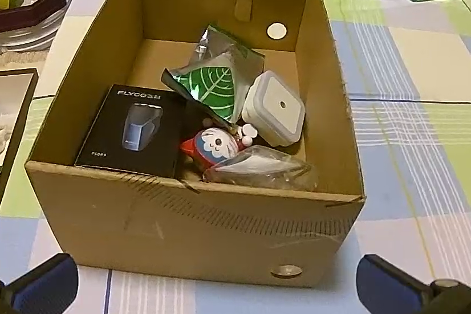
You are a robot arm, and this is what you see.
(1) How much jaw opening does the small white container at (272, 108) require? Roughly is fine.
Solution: 3 inches.
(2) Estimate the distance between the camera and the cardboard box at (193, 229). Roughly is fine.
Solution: 11 inches.
